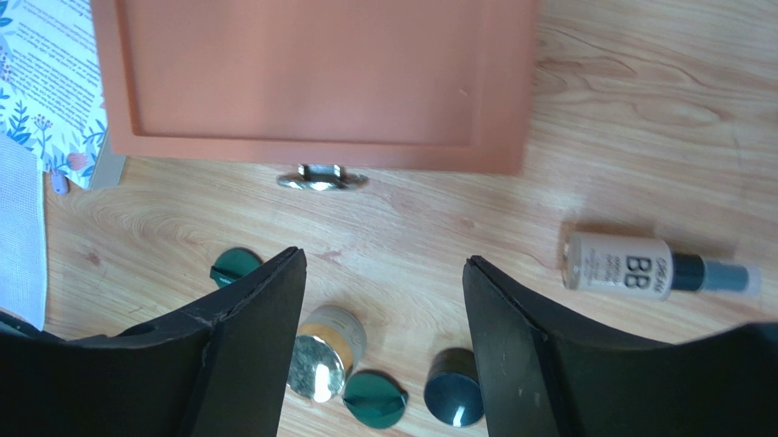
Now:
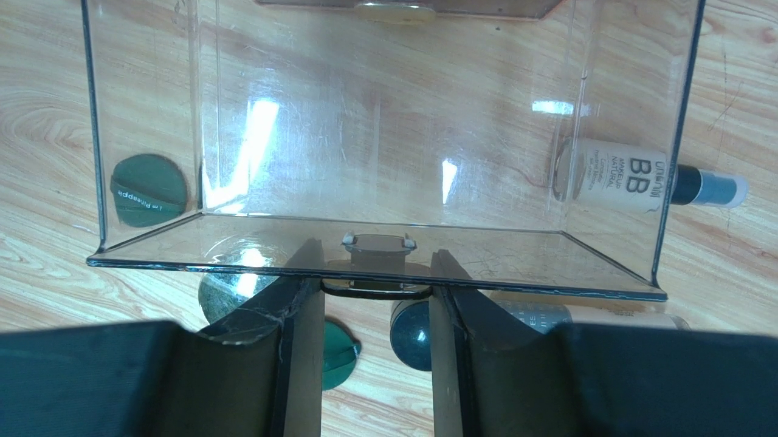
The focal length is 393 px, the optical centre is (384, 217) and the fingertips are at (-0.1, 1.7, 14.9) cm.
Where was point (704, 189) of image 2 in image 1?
[710, 278]
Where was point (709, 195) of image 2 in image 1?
[718, 283]
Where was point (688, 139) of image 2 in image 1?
[704, 223]
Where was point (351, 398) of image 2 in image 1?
[404, 435]
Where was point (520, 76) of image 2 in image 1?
[526, 175]
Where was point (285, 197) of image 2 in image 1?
[339, 279]
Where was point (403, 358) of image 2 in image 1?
[437, 415]
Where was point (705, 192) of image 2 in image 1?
[713, 281]
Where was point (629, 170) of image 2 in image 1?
[625, 268]
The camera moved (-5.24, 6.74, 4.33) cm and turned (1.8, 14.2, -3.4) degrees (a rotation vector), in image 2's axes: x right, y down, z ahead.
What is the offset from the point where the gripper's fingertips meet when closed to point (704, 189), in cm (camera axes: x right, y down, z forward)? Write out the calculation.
Same point in image 1: (710, 278)
Lens distortion: small
Corrected for the turn = (710, 278) rotated by (-1.8, -14.2, 3.4) degrees = (569, 295)
Parallax in x = 569 - 704 = -135 px
Pixels from centre = 569 - 384 = 185 px
Depth = (focal length * move right - pixels from centre * move ahead) / parallax = (393 * (-5.24) - 185 * 4.33) / (-135) = (-2059.32 - 801.05) / (-135) = -2860.37 / (-135) = 21.2 cm
Right of the camera: about 17.5 cm
Down from the camera: about -1.5 cm
Offset = (right, down, depth) - fingertips = (17.5, -1.5, 21.2) - (-0.1, 1.7, 14.9) = (17.6, -3.2, 6.3) cm
Would closing now pinch that exact spot? no
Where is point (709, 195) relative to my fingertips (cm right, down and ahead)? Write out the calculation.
Same point in image 1: (718, 283)
Lens distortion: small
Corrected for the turn = (718, 283) rotated by (-1.8, -14.2, 3.4) degrees = (575, 299)
Parallax in x = 575 - 709 = -134 px
Pixels from centre = 575 - 384 = 191 px
Depth = (focal length * move right - pixels from centre * move ahead) / parallax = (393 * (-5.24) - 191 * 4.33) / (-134) = (-2059.32 - 827.03) / (-134) = -2886.35 / (-134) = 21.5 cm
Right of the camera: about 18.0 cm
Down from the camera: about -1.2 cm
Offset = (right, down, depth) - fingertips = (18.0, -1.2, 21.5) - (-0.1, 1.7, 14.9) = (18.1, -2.9, 6.6) cm
Would closing now pinch that exact spot? no
